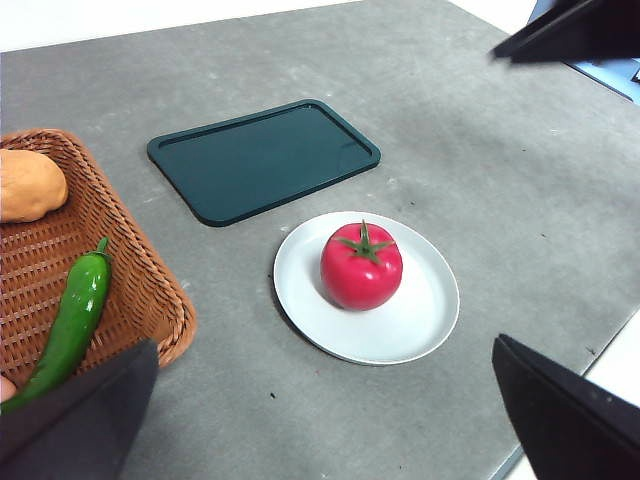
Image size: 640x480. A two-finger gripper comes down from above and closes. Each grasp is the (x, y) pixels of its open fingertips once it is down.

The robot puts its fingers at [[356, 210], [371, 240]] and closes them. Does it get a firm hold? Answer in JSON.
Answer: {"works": true}

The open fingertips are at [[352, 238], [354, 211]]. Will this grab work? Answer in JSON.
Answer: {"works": true}

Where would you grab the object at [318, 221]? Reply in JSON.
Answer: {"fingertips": [[313, 368], [329, 325]]}

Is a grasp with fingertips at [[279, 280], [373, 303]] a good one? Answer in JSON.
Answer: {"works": false, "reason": "finger_hits_object"}

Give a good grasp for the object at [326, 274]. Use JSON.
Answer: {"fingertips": [[316, 254], [404, 284]]}

